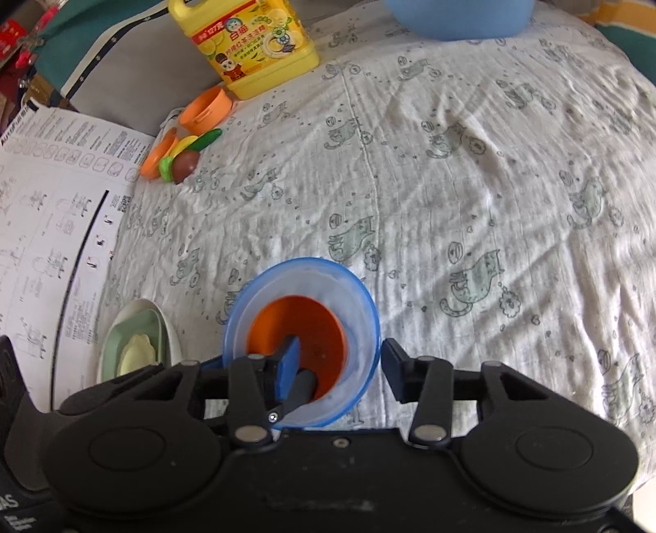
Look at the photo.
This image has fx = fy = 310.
From the lens, point [171, 506] is about 3.2 centimeters away.
Looking at point [192, 203] and point [417, 298], the camera sits closer to point [417, 298].
The estimated distance from point [381, 230] to point [417, 298] is 6.0 centimeters.
The straight-line distance between point [192, 203] and point [420, 347] is 31.4 centimeters.
Of point [311, 175] and point [260, 411], the lower depth value goes to point [260, 411].
The segment joining point [260, 411] and point [171, 506] has a length of 3.3 centimeters.
